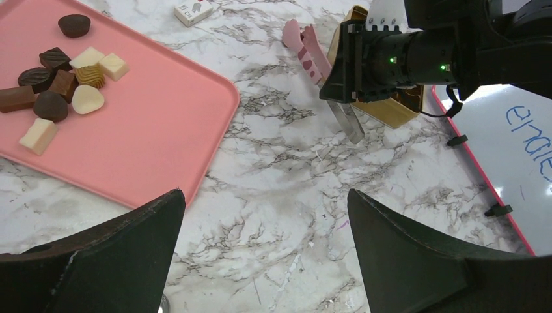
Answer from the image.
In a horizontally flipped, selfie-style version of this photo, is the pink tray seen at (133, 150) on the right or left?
right

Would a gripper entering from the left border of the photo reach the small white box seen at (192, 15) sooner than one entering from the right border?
yes

